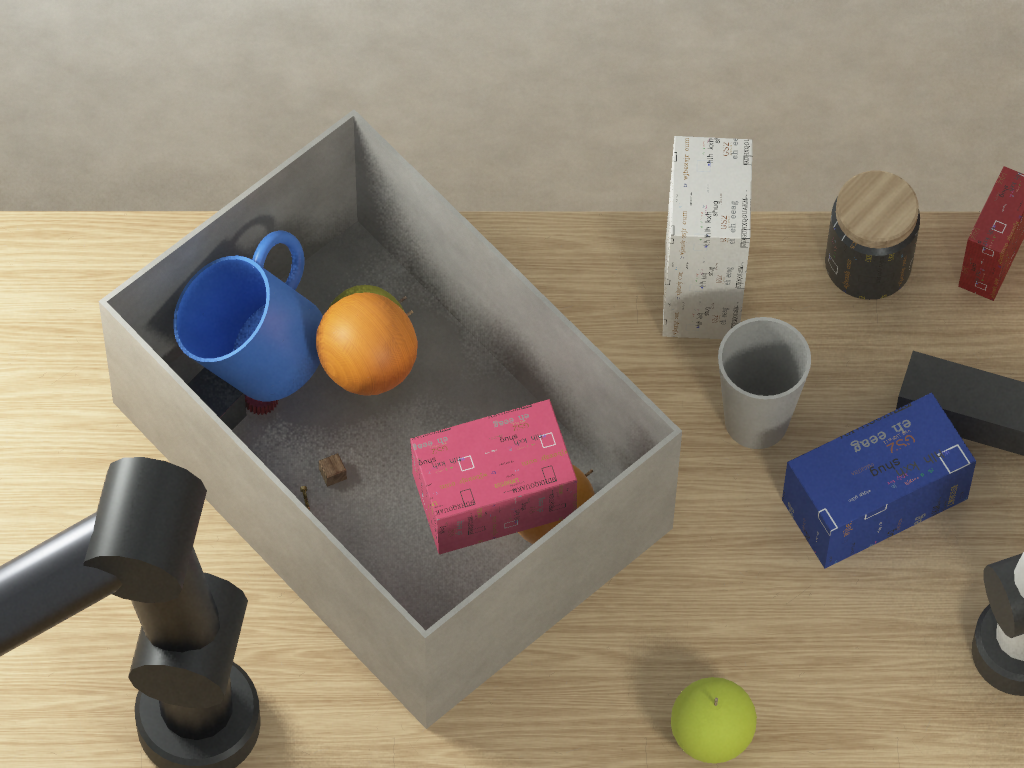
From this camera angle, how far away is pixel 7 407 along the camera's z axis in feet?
12.088

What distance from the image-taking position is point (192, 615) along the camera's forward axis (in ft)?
10.941

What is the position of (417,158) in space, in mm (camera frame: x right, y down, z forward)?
(-90, -214, 4370)

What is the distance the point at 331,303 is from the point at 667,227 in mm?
280

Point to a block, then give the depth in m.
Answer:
(332, 469), 3.640 m

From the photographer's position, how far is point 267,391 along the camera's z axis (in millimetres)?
3609

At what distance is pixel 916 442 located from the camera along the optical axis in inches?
141.78

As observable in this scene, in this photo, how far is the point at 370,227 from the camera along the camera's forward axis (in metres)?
3.749

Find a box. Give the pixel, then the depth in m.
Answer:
(707,236), 3.572 m

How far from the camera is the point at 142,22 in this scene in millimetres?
4152

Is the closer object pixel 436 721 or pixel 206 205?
pixel 436 721

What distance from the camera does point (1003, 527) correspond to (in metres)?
3.645

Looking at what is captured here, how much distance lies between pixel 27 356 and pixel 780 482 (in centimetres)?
61.4

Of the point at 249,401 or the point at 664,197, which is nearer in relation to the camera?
the point at 249,401

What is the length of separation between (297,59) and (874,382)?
76.3 centimetres

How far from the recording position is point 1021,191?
12.124ft

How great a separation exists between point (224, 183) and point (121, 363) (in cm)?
83.4

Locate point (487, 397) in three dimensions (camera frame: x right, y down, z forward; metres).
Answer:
(-0.020, 0.011, 3.690)
